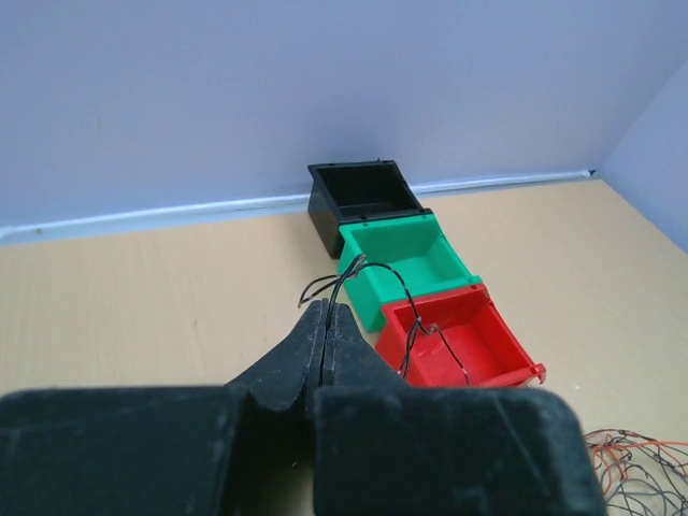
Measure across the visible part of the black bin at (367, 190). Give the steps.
Physical size ≈ 15.7 cm
Edge pixels: (310, 218), (400, 173)
Size in pixels = sqrt((400 - 310)^2 + (218 - 173)^2) = 101 px
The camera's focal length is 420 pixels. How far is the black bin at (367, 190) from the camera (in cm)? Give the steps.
Depth = focal length * physical size / size in pixels = 420 * 15.7 / 101 = 65.3 cm
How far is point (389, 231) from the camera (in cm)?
54.6
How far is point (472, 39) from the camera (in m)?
0.56
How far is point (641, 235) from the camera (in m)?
0.80
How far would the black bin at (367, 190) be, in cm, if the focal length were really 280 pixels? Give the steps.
Depth = focal length * physical size / size in pixels = 280 * 15.7 / 101 = 43.5 cm
